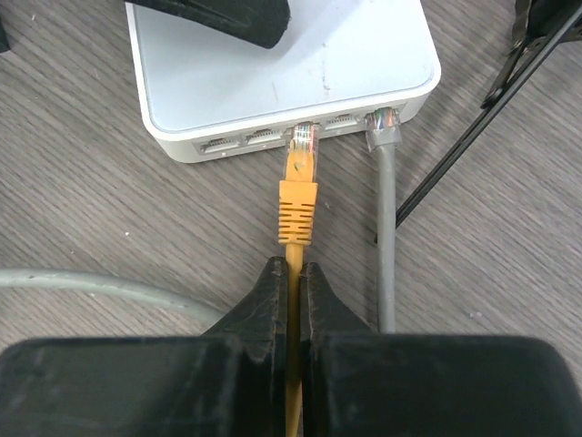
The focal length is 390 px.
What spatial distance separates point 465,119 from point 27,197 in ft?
0.581

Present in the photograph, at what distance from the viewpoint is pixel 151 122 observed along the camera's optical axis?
0.129 meters

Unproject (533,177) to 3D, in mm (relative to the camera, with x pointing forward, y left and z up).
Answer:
(160, -101, 17)

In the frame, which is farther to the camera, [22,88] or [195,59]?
[22,88]

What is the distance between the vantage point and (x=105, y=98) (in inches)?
6.23

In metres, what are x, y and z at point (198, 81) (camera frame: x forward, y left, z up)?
(0.131, 0.030, 0.045)

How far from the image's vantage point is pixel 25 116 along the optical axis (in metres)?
0.156

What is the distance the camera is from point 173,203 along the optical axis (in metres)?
0.154

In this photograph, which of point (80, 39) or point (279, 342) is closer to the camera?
point (279, 342)

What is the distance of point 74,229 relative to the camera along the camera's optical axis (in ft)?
0.497

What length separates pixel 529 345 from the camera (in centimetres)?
3.4

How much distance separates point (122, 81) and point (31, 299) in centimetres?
9.1

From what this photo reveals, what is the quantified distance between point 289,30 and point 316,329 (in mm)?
102

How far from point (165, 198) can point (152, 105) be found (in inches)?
1.50

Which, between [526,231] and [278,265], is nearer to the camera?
[278,265]

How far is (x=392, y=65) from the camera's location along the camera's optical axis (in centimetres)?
13.3

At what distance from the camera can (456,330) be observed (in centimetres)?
15.1
